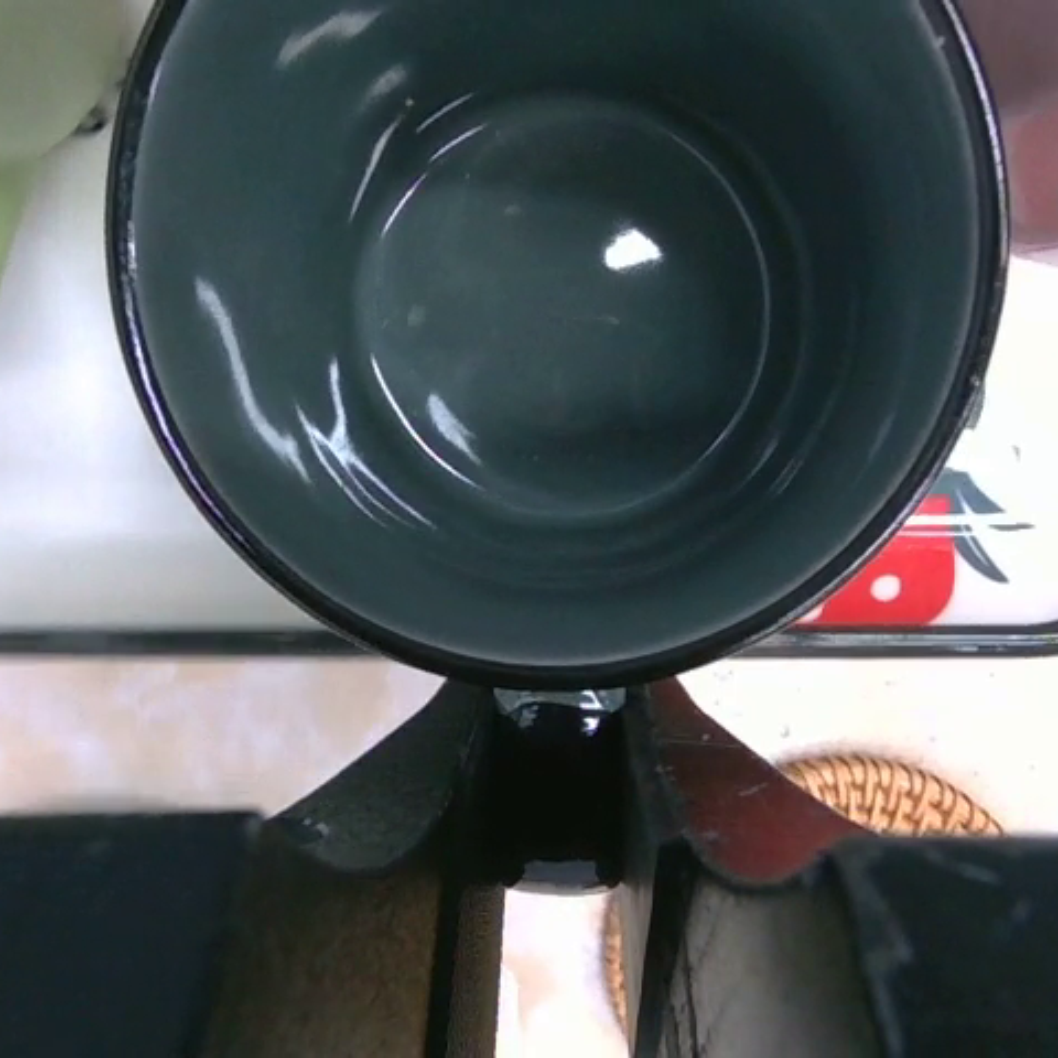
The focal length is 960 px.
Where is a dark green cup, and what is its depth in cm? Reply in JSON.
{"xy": [558, 254], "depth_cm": 13.3}
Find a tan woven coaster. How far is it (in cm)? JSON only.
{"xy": [889, 794], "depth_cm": 20.8}
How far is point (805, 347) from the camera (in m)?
0.123
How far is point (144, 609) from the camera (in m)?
0.194
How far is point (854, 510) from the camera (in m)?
0.103
